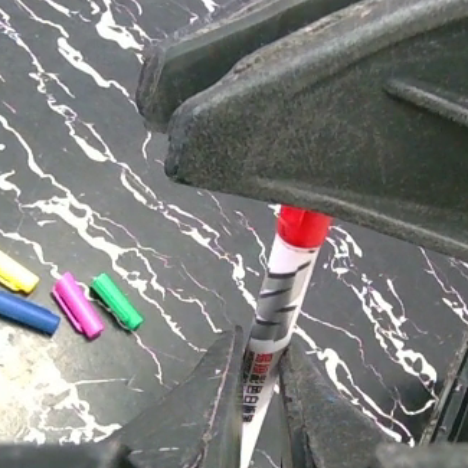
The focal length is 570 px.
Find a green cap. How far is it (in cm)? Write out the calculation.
Position in the image: (115, 301)
Endpoints: (97, 278), (137, 327)
Apparent size = √((137 − 97)² + (327 − 278)²) = 63 px
Actual size ≈ 4.0 cm
Distance from the camera = focal length × actual size / apparent size = 570 × 4.0 / 63 = 36.2 cm
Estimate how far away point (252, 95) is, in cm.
8.0
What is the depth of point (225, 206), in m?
0.451
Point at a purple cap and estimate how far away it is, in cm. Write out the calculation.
Position in the image: (68, 294)
Endpoints: (59, 281), (95, 336)
Apparent size = √((95 − 59)² + (336 − 281)²) = 66 px
Actual size ≈ 4.1 cm
Distance from the camera = focal length × actual size / apparent size = 570 × 4.1 / 66 = 35.4 cm
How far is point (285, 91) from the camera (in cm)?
8.2
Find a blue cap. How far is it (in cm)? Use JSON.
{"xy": [5, 304], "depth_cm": 32.2}
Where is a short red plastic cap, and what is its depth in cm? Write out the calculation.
Position in the image: (301, 226)
Endpoints: (276, 222), (325, 234)
Apparent size = √((325 − 276)² + (234 − 222)²) = 50 px
Actual size ≈ 1.0 cm
Distance from the camera = focal length × actual size / apparent size = 570 × 1.0 / 50 = 11.4 cm
